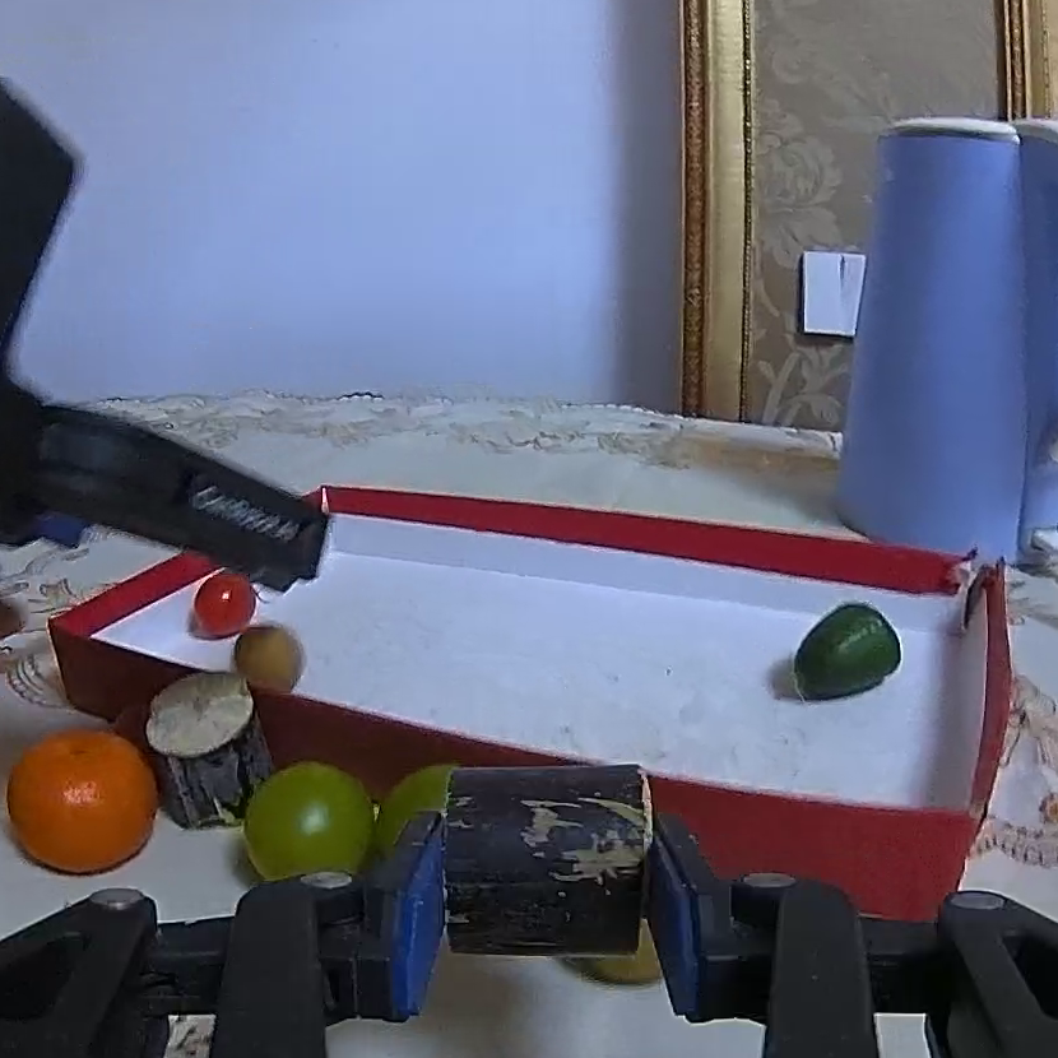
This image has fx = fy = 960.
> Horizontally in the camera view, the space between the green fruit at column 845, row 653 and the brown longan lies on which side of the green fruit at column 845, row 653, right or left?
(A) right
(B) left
(B) left
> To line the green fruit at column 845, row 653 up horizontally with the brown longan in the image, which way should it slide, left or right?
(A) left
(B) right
(A) left
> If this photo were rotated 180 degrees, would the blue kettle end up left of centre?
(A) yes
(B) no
(A) yes
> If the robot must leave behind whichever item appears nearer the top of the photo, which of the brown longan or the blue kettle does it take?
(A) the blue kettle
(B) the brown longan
(B) the brown longan
